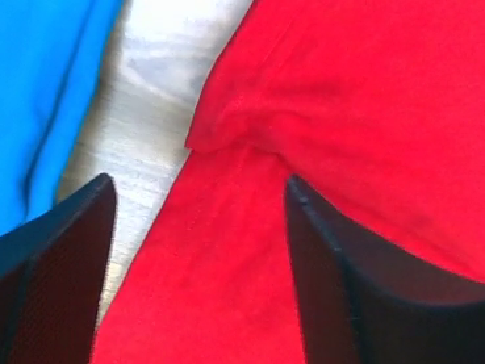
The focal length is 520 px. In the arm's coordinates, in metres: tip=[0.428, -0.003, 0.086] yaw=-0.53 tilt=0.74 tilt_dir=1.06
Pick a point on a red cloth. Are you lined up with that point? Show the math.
Red cloth: pixel (459, 125)
Where the gripper would land if it went straight down: (206, 146)
Offset right in the image ≈ 0.103 m
Offset up in the image ≈ 0.008 m
Image right, in the arm's axes = (cos(yaw), sin(yaw)) = (cos(-0.53), sin(-0.53)) = (0.863, -0.506)
Image up, in the arm's axes = (-sin(yaw), cos(yaw)) = (0.506, 0.863)
Move = offset right * image right + offset up * image up = 0.103 * (0.863, -0.506) + 0.008 * (0.506, 0.863) = (0.093, -0.045) m
Goal = tip + move = (0.428, -0.003) + (0.093, -0.045) = (0.521, -0.048) m
Distance to move = sqrt(0.093^2 + (-0.045)^2) = 0.103 m
Lined up (within 0.02 m)? 0.103 >= 0.02, so no
